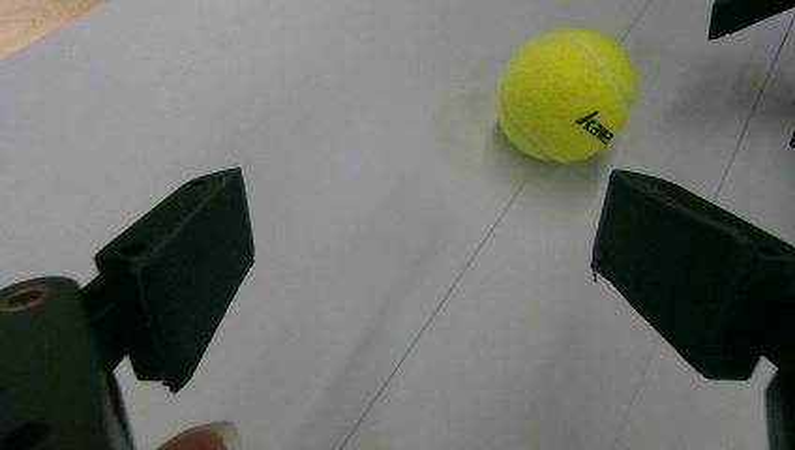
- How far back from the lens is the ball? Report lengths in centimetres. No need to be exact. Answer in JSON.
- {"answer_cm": 18}
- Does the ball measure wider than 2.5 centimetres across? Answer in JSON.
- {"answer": true}
